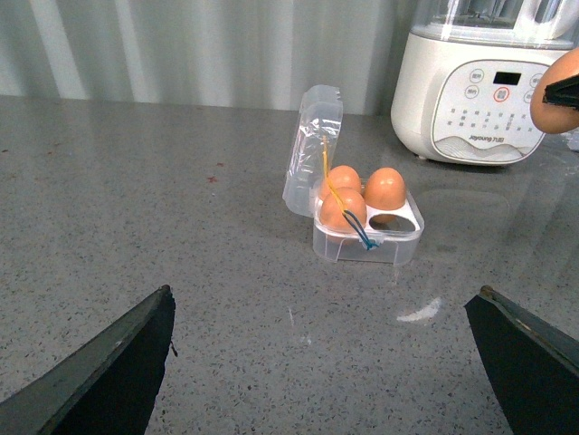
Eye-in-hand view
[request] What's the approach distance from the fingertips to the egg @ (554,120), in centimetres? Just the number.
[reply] 17.1
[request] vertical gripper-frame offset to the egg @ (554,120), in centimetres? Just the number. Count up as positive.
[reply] 0.8
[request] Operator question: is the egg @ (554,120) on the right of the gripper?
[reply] Yes
